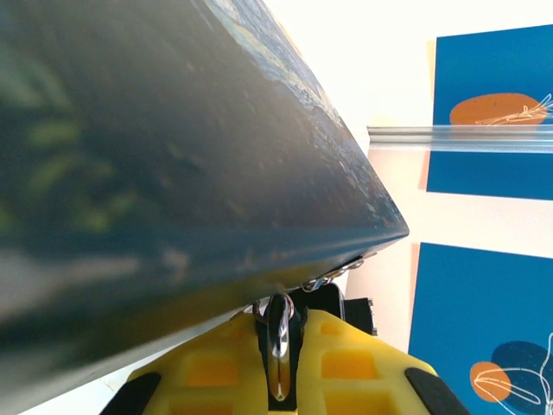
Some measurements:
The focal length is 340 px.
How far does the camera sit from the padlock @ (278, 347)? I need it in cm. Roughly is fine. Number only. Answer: 7
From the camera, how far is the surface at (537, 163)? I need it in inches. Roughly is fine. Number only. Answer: 26
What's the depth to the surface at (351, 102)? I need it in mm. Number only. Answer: 586
